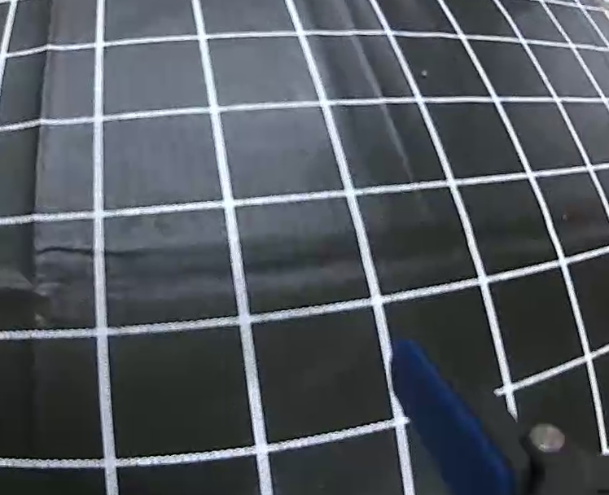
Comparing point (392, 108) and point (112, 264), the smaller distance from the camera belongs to point (112, 264).
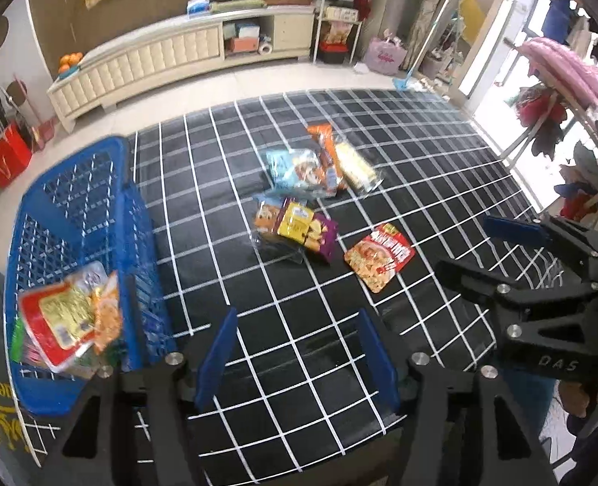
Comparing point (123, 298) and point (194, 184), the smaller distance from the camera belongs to point (123, 298).
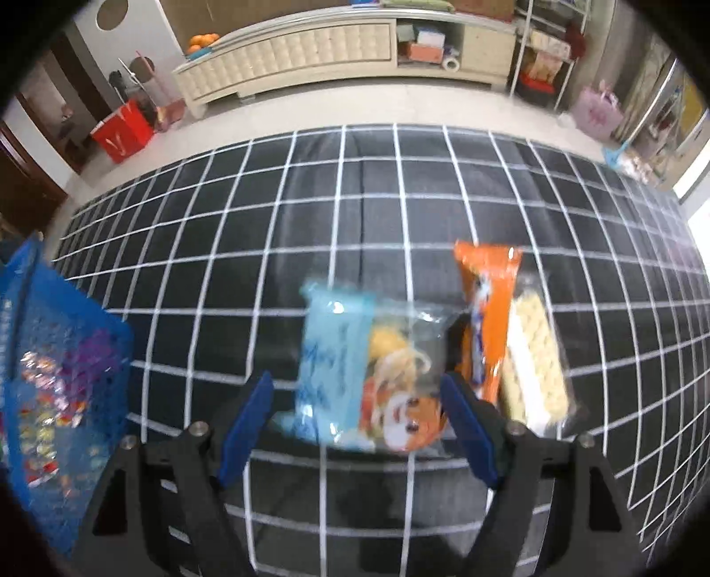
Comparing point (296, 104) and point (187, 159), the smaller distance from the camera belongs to point (187, 159).
